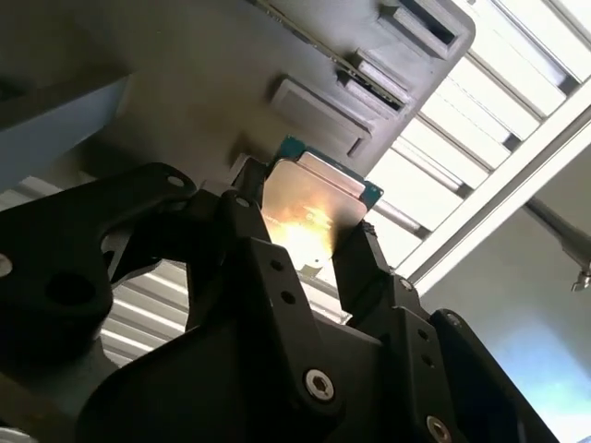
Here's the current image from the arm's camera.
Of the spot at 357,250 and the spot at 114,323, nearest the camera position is the spot at 357,250.
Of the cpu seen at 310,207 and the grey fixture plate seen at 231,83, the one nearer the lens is the cpu.
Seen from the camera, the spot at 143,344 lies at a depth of 31.5 cm.
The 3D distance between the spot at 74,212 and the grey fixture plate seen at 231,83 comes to 14.3 cm.
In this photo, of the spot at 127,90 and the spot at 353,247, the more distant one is the spot at 127,90.
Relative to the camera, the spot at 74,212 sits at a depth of 7.6 cm.
